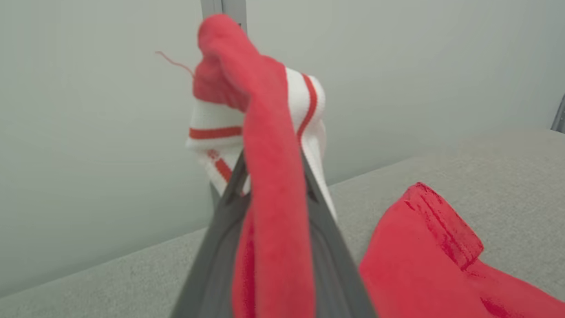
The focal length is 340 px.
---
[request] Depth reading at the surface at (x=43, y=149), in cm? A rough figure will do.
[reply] 37
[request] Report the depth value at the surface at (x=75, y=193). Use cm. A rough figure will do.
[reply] 41
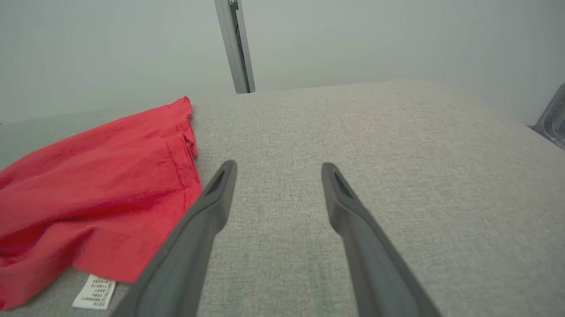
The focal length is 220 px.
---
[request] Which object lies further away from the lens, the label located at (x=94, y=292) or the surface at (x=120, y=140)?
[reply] surface at (x=120, y=140)
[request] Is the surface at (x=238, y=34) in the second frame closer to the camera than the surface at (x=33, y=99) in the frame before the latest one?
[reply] no
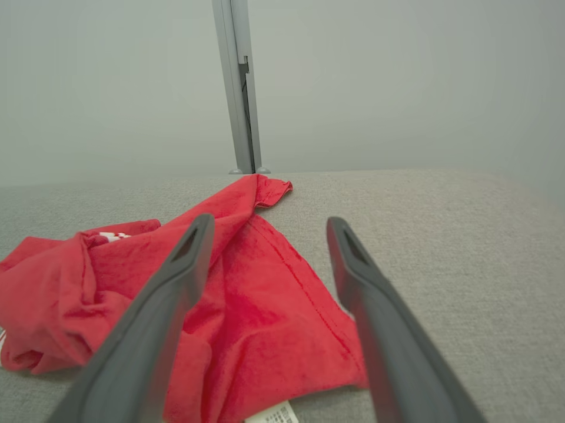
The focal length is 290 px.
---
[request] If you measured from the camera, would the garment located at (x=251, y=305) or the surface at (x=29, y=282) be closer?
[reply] surface at (x=29, y=282)
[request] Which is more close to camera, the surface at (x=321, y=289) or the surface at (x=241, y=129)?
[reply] surface at (x=321, y=289)
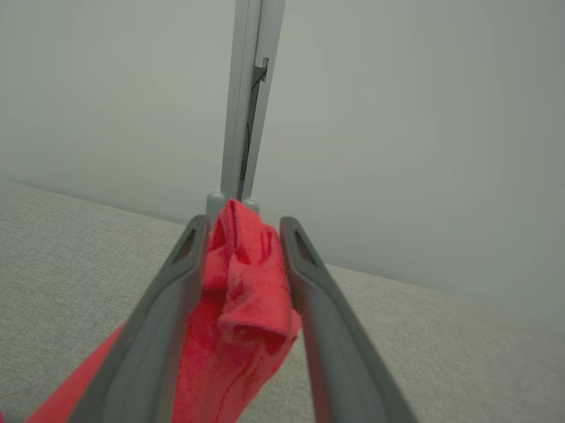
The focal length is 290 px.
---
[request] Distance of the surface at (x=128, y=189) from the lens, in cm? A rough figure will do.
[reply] 58
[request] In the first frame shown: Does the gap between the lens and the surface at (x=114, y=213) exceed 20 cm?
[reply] yes
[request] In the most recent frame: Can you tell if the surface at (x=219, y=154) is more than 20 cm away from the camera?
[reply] yes
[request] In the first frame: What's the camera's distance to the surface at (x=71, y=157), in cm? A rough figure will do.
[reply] 39
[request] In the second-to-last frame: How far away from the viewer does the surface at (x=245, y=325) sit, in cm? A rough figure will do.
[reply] 19
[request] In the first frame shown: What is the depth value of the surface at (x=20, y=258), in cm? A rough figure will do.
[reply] 43
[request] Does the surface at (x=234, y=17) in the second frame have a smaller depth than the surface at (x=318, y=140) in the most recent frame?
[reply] no
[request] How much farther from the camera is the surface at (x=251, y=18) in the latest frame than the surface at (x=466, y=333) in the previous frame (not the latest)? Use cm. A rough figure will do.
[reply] 21
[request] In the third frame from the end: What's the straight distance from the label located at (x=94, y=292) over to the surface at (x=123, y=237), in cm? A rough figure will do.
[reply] 4
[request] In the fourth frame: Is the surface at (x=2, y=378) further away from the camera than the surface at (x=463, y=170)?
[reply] no
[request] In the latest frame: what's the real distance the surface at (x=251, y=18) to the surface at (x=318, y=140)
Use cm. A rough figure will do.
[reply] 20
